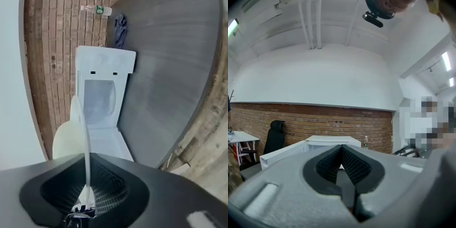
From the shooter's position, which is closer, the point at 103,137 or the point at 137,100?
the point at 137,100

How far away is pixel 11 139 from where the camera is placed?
82.9 cm

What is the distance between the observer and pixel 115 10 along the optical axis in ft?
1.719

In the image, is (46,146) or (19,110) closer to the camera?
(19,110)

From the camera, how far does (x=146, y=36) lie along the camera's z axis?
351 millimetres

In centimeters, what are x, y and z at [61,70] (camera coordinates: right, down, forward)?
(-44.0, -37.5, 76.1)

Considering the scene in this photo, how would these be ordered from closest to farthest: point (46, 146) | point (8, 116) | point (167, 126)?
point (167, 126)
point (8, 116)
point (46, 146)

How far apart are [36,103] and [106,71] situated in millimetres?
850

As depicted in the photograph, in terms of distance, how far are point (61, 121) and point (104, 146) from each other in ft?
2.500

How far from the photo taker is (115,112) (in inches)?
23.33

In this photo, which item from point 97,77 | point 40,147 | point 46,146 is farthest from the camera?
point 46,146

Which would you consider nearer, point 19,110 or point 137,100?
point 137,100

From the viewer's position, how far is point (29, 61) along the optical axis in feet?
2.006

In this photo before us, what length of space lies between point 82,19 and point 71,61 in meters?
0.350

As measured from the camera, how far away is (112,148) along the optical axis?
0.528 m

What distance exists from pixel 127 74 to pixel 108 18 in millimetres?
575

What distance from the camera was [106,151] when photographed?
50.9 cm

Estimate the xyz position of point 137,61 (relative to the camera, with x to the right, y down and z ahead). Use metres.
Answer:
(0.109, -0.228, 0.430)

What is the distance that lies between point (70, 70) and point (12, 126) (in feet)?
2.712

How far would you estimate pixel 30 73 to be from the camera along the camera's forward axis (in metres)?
0.669

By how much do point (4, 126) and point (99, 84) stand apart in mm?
1086

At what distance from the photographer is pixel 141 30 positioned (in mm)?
363

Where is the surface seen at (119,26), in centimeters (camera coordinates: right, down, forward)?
(5.4, -46.7, 46.3)
